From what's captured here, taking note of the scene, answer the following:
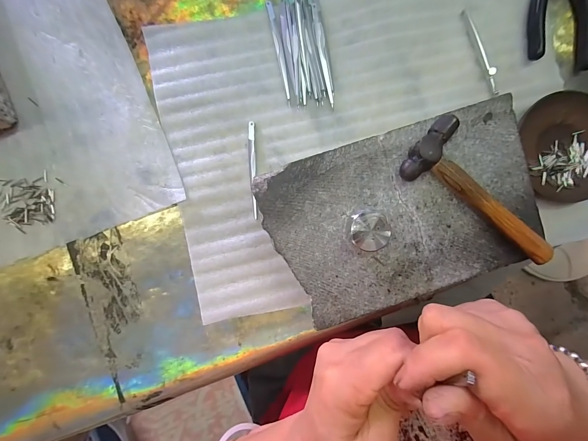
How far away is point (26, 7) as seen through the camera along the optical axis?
0.295 m

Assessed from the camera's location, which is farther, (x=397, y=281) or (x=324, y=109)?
(x=324, y=109)

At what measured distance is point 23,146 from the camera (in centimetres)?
29.8

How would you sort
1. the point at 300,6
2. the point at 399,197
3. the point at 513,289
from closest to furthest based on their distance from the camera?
the point at 399,197, the point at 300,6, the point at 513,289

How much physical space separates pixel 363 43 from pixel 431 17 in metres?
0.080

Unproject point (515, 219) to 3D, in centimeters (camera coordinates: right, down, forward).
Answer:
(19.3, -0.1, 23.8)

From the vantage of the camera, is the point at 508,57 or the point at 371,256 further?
the point at 508,57

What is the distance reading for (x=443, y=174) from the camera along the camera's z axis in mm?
233

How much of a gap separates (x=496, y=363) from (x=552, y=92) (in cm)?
32.7

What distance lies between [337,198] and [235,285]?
0.485ft

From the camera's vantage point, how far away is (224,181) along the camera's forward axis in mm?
301

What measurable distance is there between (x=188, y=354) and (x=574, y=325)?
3.844 feet

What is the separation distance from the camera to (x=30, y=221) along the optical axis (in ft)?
0.978

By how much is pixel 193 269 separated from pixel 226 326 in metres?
0.072

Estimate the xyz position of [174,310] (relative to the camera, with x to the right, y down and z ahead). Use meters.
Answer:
(-0.129, 0.097, 0.306)

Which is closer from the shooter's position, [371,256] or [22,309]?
[371,256]

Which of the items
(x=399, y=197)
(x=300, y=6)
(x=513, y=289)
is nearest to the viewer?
(x=399, y=197)

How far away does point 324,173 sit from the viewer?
0.247 m

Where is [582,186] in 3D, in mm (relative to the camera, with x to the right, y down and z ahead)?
(317, -37, 298)

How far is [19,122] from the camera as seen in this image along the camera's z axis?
0.981 ft

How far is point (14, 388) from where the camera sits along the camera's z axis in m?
0.301

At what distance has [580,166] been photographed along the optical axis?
11.80 inches

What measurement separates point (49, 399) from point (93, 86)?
334 mm
